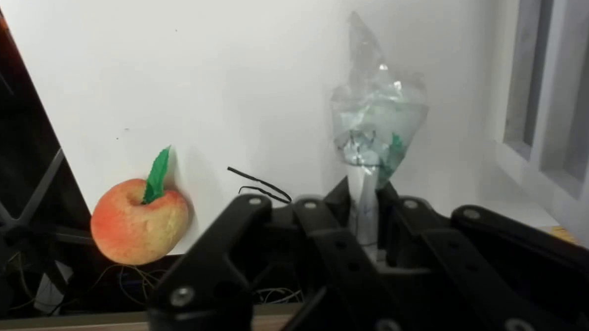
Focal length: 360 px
**I'd like the distance from the camera to pixel 76,120. Use mm.**
It's about 322 millimetres away.

**What is the direct line distance between pixel 18,193 and the peach at 137,226? Use mm.**
1234 millimetres

**Would you say pixel 18,193 is behind the peach at 137,226, depth-wise, from the camera's view?**
yep

**For this image, determine the depth of pixel 391,153. Use mm.**
The camera is 138 millimetres from pixel 391,153.

**What's the camera's distance to pixel 460,26? Use mm.**
About 257 millimetres.

**Range to pixel 554,231? Use mm.**
About 311 millimetres.

**What is the depth value of pixel 65,4? Use mm.**
Approximately 283 millimetres.

